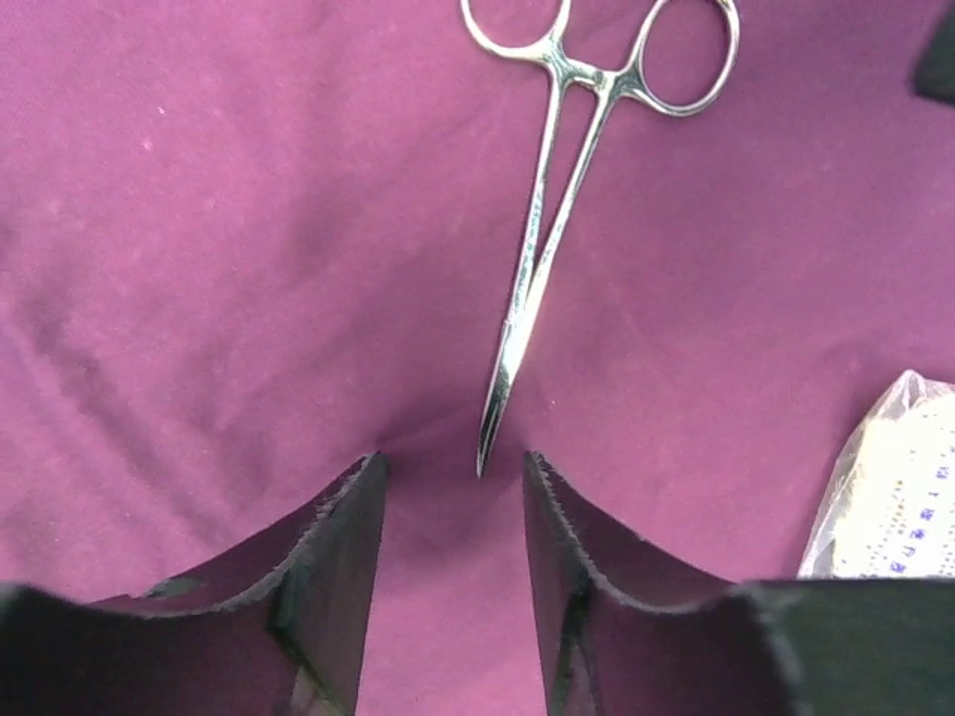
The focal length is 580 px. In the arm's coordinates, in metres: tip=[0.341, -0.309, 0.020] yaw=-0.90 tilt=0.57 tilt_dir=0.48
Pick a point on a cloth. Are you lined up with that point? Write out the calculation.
Cloth: pixel (263, 200)
Where the gripper would land: (453, 452)
Gap right in the image ≈ -0.042 m
Gap up in the image ≈ 0.063 m
Image right, in the arm's axes = (cos(yaw), sin(yaw)) = (cos(-0.90), sin(-0.90)) = (0.622, -0.783)
Image up, in the arm's axes = (-sin(yaw), cos(yaw)) = (0.783, 0.622)
Move = gap right × image right + gap up × image up = -0.042 × (0.622, -0.783) + 0.063 × (0.783, 0.622) = (0.023, 0.072) m
New position = tip + move = (0.341, -0.309) + (0.023, 0.072) = (0.364, -0.237) m
Distance to move = √(0.023² + 0.072²) = 0.076 m
Lined up (within 0.02 m)? 0.076 ≥ 0.02, so no
